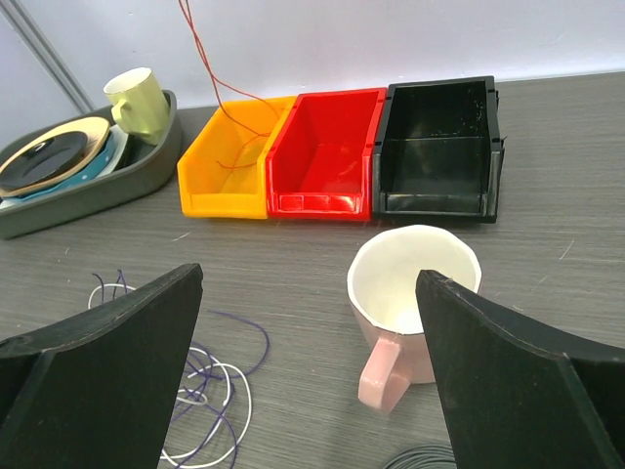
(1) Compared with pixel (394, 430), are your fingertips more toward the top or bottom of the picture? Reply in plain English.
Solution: The fingertips are nearer the top of the picture than pixel (394, 430).
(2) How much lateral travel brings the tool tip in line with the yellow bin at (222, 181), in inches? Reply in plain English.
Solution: 5.1 in to the left to line up with the yellow bin at (222, 181).
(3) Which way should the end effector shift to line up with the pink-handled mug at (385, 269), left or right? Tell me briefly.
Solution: right
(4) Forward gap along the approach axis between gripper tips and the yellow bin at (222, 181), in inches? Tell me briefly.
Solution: About 12.7 in.
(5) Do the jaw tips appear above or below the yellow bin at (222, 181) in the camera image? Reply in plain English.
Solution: The jaw tips appear below the yellow bin at (222, 181) in the camera image.
